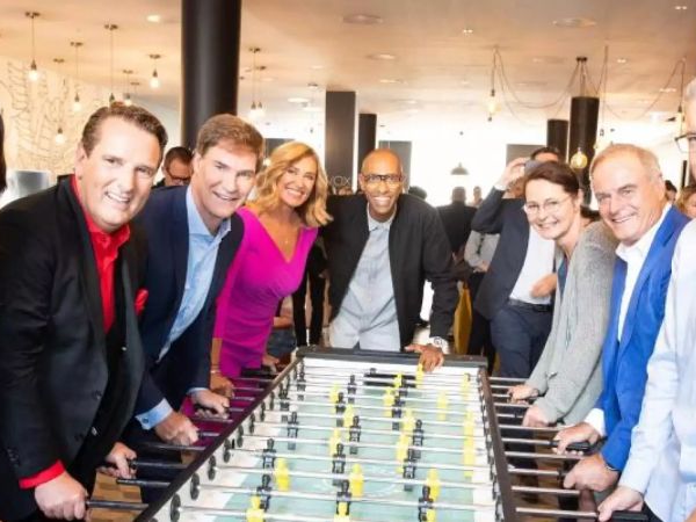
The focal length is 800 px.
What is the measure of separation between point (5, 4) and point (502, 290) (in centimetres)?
734

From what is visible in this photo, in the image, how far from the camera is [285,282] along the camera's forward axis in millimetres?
3585

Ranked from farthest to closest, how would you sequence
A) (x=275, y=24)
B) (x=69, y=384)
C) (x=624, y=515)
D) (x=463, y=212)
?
(x=275, y=24)
(x=463, y=212)
(x=69, y=384)
(x=624, y=515)

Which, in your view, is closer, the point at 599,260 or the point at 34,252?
the point at 34,252

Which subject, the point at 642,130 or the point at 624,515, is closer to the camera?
the point at 624,515

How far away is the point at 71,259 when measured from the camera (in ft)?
6.84

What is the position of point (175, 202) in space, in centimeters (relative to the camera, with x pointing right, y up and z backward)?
(-60, 21, -288)

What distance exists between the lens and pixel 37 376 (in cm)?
207

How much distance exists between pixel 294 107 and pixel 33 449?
55.5 ft

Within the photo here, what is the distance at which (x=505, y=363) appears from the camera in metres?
4.36

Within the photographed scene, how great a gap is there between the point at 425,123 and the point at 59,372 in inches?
758

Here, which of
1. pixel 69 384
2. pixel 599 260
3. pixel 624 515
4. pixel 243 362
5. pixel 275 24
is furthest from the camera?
pixel 275 24

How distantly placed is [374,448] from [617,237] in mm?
1044

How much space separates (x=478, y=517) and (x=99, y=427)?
1.09m

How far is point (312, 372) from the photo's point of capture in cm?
300

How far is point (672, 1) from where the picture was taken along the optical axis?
7.73 meters

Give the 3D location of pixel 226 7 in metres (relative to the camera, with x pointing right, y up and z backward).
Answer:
(-1.01, 2.12, -6.82)

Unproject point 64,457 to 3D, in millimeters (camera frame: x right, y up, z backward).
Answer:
(-724, -504, -2118)

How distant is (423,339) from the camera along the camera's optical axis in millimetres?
7774

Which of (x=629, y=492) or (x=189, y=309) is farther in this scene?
(x=189, y=309)

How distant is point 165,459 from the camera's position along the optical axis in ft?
7.56

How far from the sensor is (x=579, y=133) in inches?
523

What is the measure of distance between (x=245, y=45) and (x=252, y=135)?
342 inches
